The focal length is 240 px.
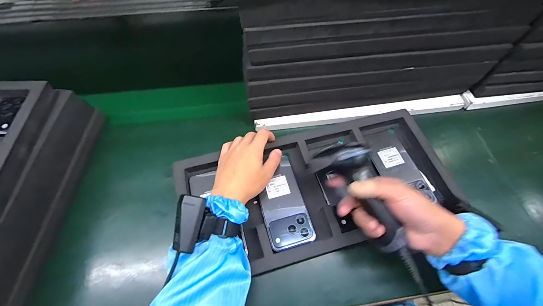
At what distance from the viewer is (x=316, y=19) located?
1.151 ft

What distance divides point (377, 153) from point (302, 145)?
150 millimetres

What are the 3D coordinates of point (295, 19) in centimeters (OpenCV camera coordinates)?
(3.5, -19.4, 34.7)

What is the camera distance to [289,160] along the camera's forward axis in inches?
18.11

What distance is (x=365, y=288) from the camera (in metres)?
0.367

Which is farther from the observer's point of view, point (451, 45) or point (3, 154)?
point (451, 45)

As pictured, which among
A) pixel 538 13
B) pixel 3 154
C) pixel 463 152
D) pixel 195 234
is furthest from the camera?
pixel 463 152

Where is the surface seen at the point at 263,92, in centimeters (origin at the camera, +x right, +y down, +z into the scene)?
(-1.5, -11.4, 45.4)

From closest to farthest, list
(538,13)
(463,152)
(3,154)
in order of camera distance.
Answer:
(3,154) < (538,13) < (463,152)

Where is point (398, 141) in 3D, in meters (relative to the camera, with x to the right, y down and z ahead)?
(0.258, -0.023, 0.485)

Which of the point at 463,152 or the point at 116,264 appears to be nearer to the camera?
the point at 116,264

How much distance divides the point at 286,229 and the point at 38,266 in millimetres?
382

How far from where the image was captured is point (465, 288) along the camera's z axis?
0.989 ft

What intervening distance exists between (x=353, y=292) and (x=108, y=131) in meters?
0.515

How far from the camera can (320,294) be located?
374mm

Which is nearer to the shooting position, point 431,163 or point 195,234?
point 195,234

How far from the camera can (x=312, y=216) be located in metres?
0.411

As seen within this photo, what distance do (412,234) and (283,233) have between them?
184 millimetres

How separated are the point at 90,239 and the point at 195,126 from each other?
266 millimetres

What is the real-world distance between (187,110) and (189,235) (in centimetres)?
32.2

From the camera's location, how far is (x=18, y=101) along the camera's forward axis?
0.389 m

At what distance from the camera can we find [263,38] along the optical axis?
1.183 ft

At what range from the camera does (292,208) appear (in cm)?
41.3
